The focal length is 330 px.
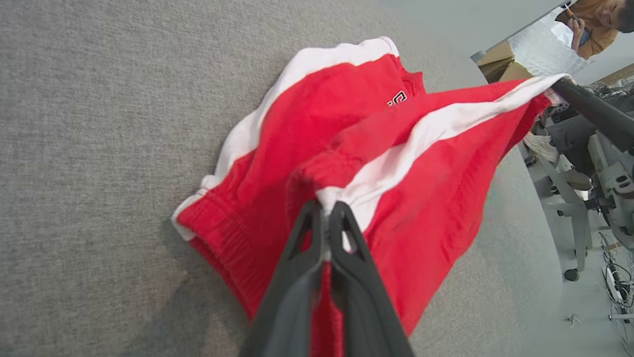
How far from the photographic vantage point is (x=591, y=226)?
159.0 cm

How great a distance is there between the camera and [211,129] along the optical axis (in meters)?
0.17

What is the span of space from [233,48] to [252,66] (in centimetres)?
1.5

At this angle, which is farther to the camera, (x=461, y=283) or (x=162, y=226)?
(x=461, y=283)

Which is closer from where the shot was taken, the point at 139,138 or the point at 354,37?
the point at 139,138

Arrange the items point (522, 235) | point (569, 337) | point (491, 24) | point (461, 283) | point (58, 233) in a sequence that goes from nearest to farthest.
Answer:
1. point (58, 233)
2. point (461, 283)
3. point (522, 235)
4. point (491, 24)
5. point (569, 337)

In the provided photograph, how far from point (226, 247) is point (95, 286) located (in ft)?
0.17

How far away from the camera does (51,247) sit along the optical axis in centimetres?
11.4

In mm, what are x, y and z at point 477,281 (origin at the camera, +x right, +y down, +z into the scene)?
(157, 101, 316)

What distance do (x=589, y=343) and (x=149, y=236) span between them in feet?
6.79

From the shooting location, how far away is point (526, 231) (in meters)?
0.46

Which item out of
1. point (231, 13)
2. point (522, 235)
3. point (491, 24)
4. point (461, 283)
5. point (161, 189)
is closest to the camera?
point (161, 189)

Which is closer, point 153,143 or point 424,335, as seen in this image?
point 153,143

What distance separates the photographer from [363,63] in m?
0.26

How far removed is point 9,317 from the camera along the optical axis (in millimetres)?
100

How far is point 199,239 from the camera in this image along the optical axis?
14.8 cm

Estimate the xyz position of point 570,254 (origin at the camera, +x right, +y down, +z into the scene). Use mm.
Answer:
(1309, 391, 1647)

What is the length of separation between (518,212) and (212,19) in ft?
1.49

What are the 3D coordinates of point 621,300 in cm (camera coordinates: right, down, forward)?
(190.6, 76.1, 194.6)

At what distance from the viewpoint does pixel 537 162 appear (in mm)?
1728

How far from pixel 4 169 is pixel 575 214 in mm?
2001

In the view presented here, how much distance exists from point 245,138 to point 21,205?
97mm

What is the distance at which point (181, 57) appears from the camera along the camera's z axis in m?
0.18
